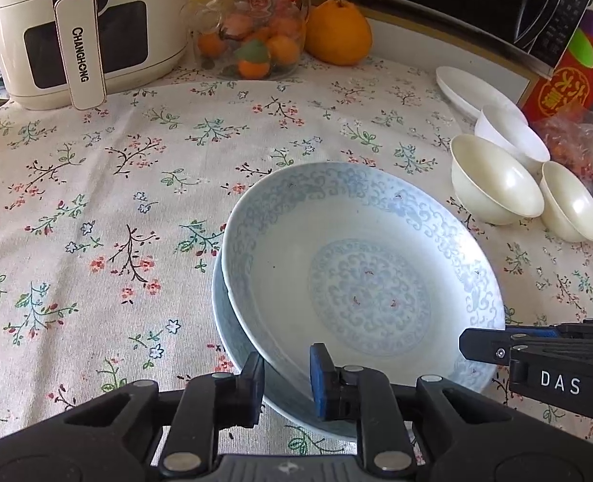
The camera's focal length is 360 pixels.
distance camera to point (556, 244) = 33.5 cm.
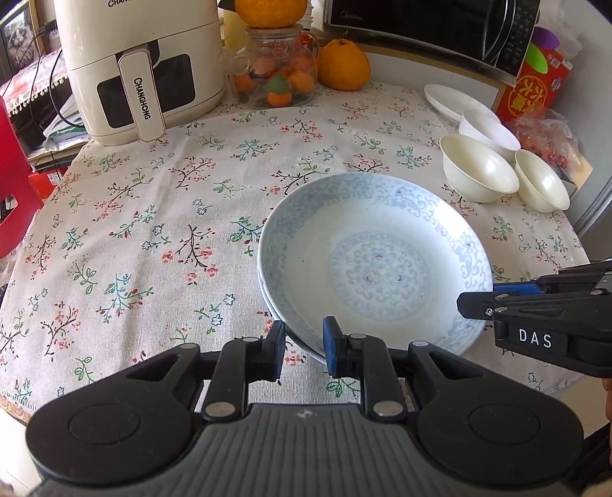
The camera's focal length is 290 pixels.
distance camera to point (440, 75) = 47.7 cm.
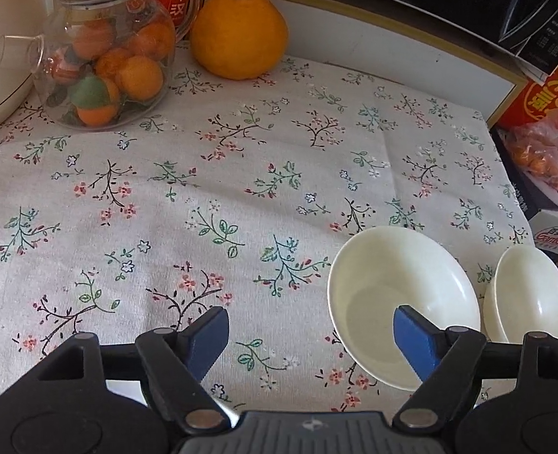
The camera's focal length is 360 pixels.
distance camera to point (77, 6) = 19.8 cm.
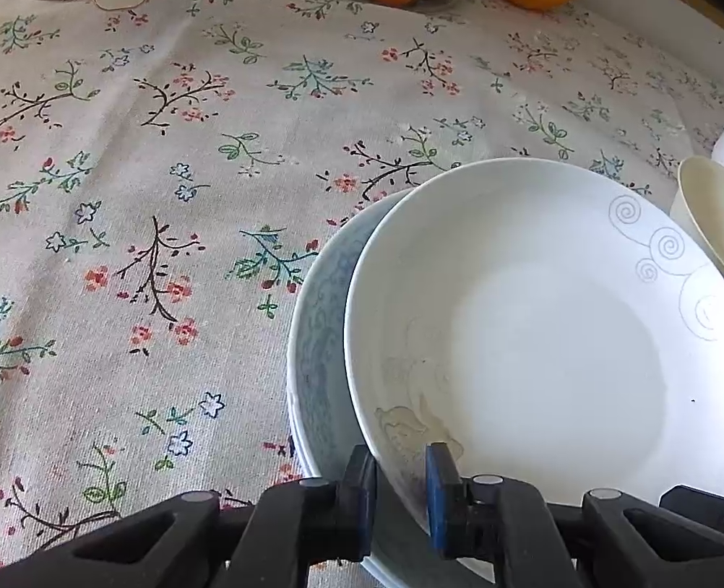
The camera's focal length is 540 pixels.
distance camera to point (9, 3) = 27.3 cm.
